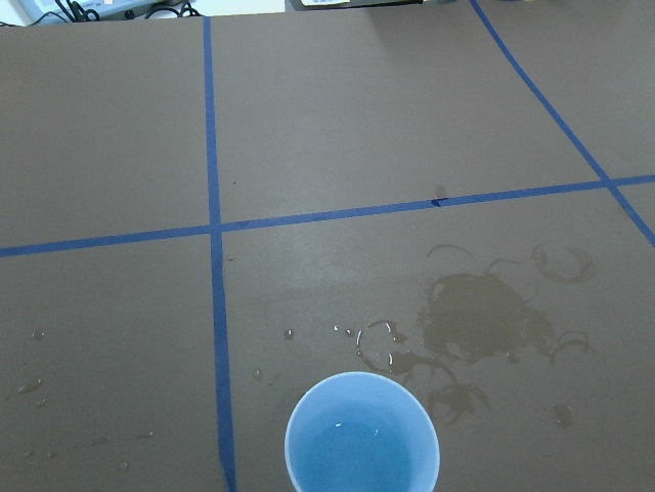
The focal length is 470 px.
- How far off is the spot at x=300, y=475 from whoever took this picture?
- That's 28.9 cm.
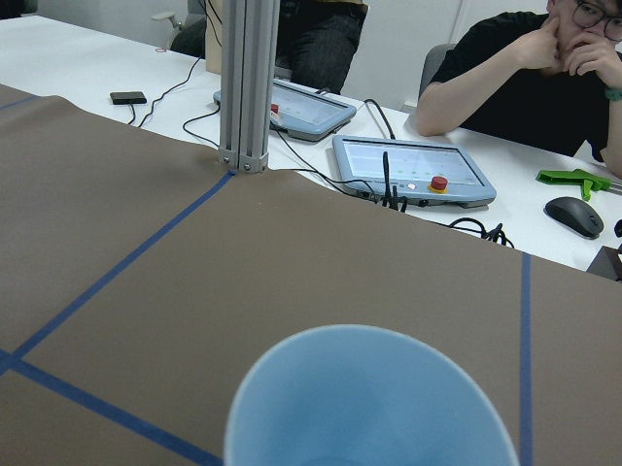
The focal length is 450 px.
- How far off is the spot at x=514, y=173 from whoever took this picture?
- That's 100.4 cm.
